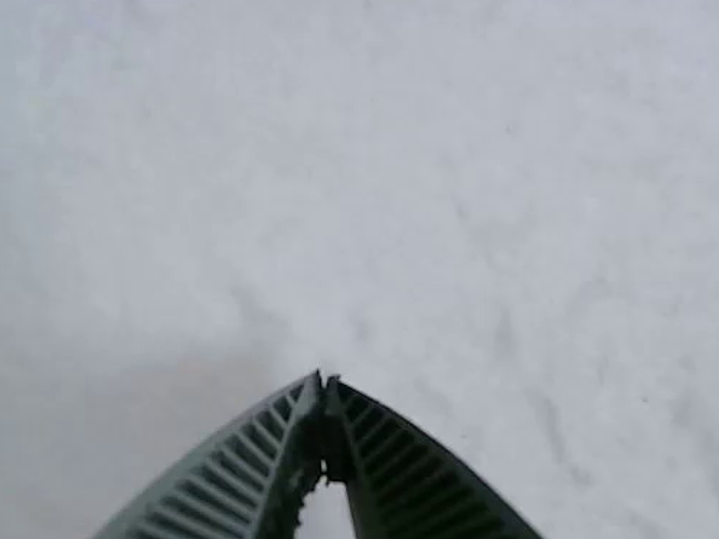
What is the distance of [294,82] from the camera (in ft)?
0.444

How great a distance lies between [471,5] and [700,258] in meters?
0.070

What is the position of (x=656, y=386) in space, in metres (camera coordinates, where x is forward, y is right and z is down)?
(0.134, 0.061, 0.024)

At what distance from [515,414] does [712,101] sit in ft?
0.249

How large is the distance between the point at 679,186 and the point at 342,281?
0.236 feet

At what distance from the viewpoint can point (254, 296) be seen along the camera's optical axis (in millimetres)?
135

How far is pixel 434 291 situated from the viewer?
0.442ft

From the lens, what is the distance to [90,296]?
0.135m

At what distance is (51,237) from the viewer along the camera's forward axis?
5.34 inches

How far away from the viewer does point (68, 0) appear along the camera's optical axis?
0.447ft

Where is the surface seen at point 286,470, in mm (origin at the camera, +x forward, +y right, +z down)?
(102, -12, 32)

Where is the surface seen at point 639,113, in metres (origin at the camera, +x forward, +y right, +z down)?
(0.135, 0.057, -0.032)

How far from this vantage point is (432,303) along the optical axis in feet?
0.441

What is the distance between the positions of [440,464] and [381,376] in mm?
36

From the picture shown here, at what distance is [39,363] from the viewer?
135 millimetres

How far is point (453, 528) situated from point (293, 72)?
0.093 m

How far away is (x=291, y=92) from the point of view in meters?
0.135

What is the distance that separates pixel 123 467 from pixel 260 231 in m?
0.057
